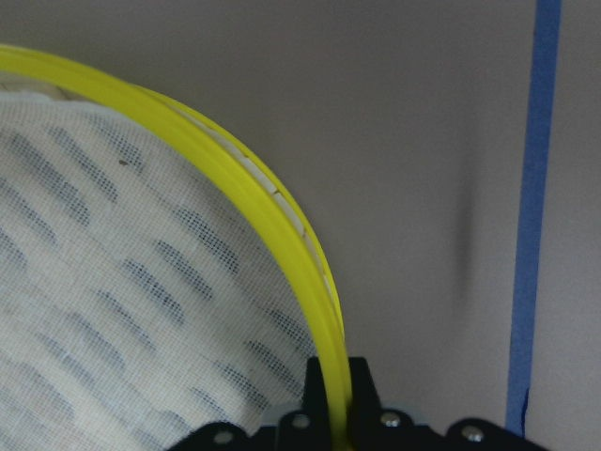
deeper object, pixel (23, 350) vs pixel (524, 364):
pixel (524, 364)
sensor-to-pixel (446, 50) distance (cm):
17
more distant of pixel (578, 89) / pixel (165, 105):
pixel (578, 89)
depth reading for pixel (538, 349) (cm):
19
distance camera to pixel (335, 216) (cm):
18
dist pixel (538, 349) to pixel (578, 89) (cm):
11
